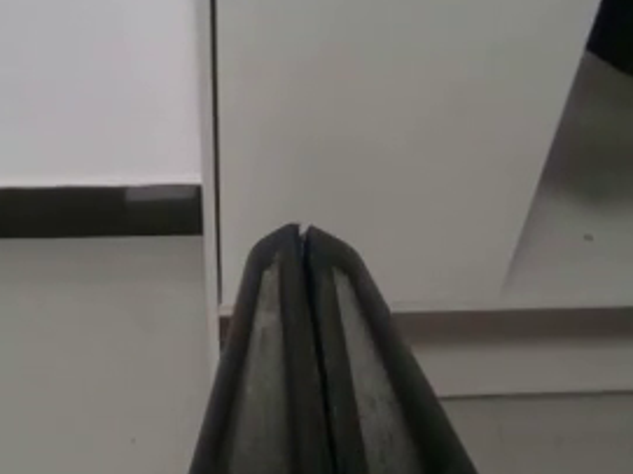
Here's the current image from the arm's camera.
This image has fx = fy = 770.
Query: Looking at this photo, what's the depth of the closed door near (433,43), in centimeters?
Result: 49.2 centimeters.
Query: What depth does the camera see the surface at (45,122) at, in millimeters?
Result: 785 millimeters.
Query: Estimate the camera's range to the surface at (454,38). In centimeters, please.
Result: 49.3 centimeters.
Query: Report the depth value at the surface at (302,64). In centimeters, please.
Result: 48.4 centimeters.
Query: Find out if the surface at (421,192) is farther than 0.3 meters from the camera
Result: Yep.
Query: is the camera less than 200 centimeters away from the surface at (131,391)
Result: Yep.
